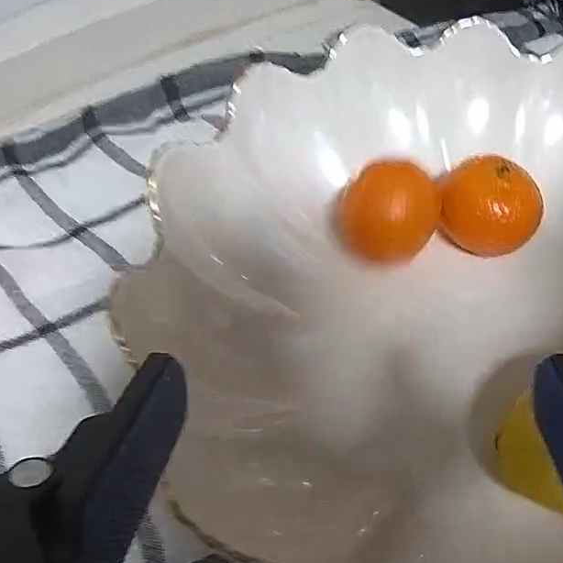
Which horizontal direction in the frame leads the blurred orange at 390,210 to the sharper orange at 492,205?
Right.
Is the blurred orange at 390,210 less wide than 6.6 centimetres?
Yes.
Quick one: the sharper orange at 492,205 narrower than 2.4 centimetres?
No.
